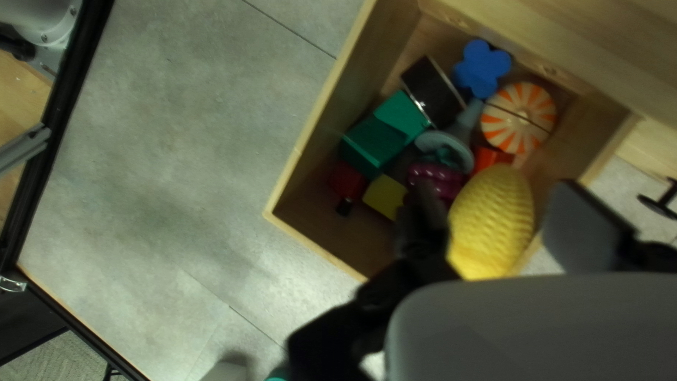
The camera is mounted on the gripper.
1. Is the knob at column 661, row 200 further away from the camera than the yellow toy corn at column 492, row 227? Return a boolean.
True
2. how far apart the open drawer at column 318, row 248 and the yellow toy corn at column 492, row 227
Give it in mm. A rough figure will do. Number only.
113
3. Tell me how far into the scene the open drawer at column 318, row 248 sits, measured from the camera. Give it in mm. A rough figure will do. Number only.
255
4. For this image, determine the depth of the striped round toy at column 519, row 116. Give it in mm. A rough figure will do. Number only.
286
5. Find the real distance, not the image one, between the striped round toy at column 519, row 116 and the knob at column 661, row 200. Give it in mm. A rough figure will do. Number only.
138
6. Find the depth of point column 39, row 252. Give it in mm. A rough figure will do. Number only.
527
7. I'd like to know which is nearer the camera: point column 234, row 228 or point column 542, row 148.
point column 542, row 148
